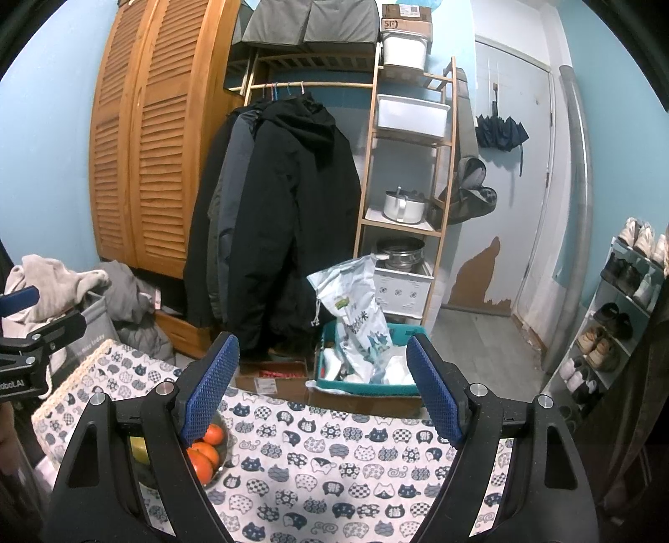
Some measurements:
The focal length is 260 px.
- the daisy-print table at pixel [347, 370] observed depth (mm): not in this picture
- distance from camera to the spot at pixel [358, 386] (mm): 622
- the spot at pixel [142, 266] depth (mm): 901
